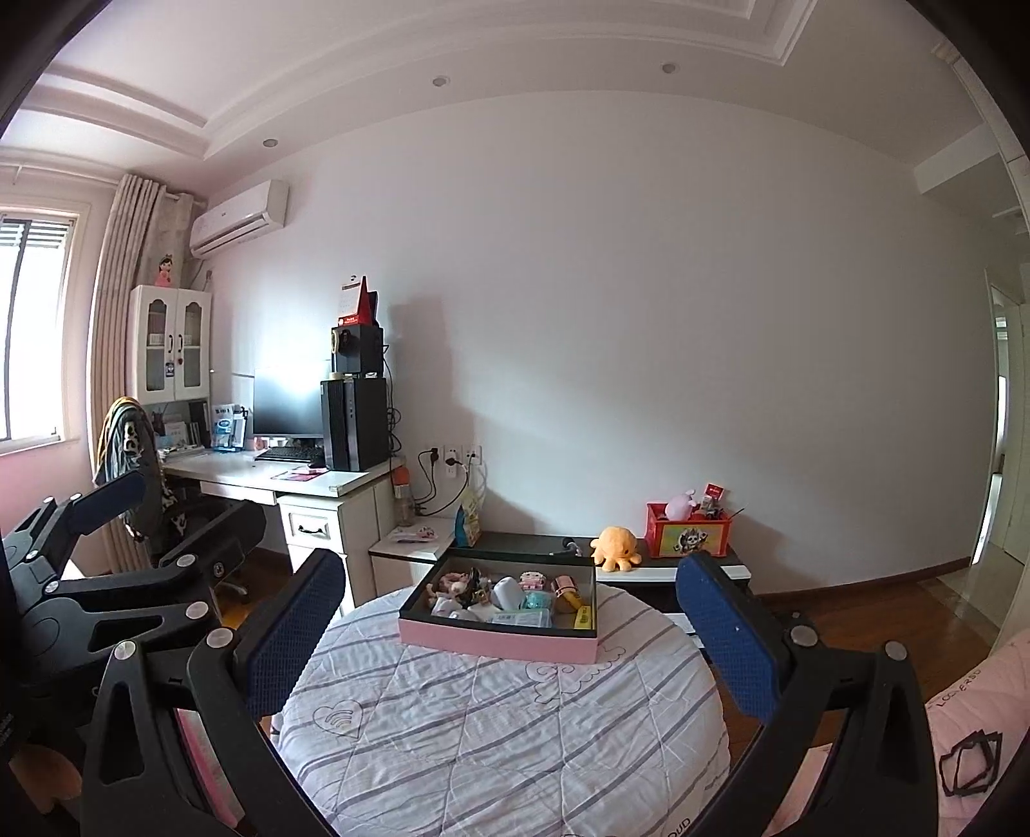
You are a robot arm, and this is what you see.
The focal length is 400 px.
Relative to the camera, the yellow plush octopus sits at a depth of 1.39 m.
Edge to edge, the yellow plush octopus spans 0.16 m.
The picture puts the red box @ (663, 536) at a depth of 1.43 m.
